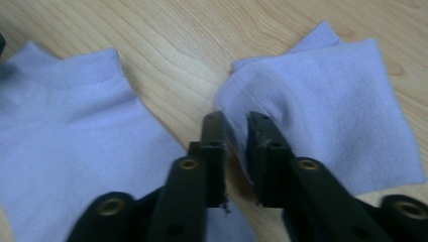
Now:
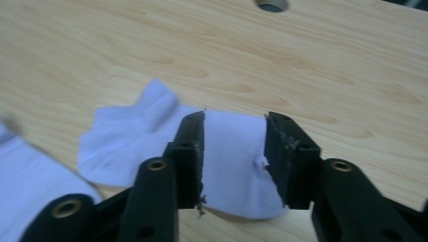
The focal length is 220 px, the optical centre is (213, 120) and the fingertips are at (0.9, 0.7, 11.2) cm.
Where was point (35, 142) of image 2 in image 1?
[158, 113]
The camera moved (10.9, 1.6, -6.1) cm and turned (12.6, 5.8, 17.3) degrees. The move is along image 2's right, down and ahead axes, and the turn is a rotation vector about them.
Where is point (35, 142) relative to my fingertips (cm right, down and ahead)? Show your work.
In image 1: (158, 113)
Lens distortion: small
Corrected for the turn = (158, 113) rotated by (-12.6, -5.8, -17.3) degrees = (140, 183)
Parallax in x = 140 - 35 = 105 px
Pixels from centre = 140 - 213 = -73 px
Depth = (focal length * move right - pixels from centre * move ahead) / parallax = (220 * 10.9 - (-73) * (-6.1)) / 105 = (2398 - 445.3) / 105 = 1952.7 / 105 = 18.6 cm
Right of the camera: about -15.2 cm
Down from the camera: about 1.9 cm
From the fingertips = (right, down, depth) - fingertips = (-15.2, 1.9, 18.6) - (0.9, 0.7, 11.2) = (-16.1, 1.2, 7.4) cm
Is that point where the fingertips would close? no
